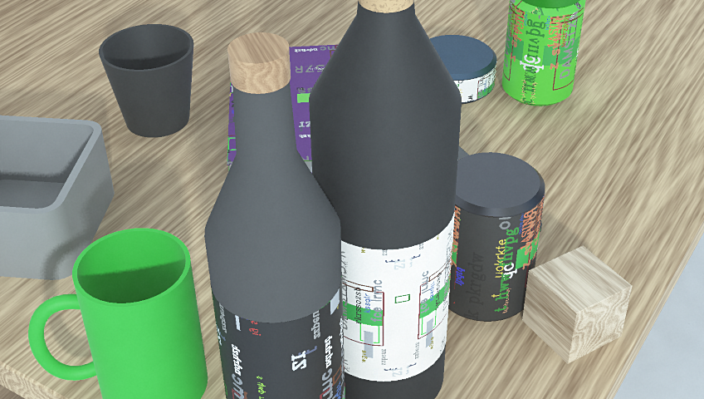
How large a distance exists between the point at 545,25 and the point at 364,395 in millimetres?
422

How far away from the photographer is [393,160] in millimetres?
556

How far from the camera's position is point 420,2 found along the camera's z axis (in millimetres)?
1169

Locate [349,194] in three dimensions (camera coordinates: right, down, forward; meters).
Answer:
(-0.002, -0.003, 0.578)

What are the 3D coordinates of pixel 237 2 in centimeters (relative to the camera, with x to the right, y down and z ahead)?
(-13.3, -22.9, 117.4)

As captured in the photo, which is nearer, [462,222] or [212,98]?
[462,222]

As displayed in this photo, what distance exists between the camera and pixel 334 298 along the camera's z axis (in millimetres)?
576

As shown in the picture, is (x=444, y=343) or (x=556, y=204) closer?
(x=444, y=343)

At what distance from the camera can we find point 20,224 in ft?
2.537

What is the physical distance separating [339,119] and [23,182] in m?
0.453

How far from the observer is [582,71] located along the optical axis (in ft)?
3.430

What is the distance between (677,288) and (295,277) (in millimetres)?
1490

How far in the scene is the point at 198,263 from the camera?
820 mm

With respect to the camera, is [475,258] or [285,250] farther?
[475,258]

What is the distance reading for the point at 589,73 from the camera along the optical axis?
3.417 feet

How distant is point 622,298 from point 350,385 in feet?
0.673

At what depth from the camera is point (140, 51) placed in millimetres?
976
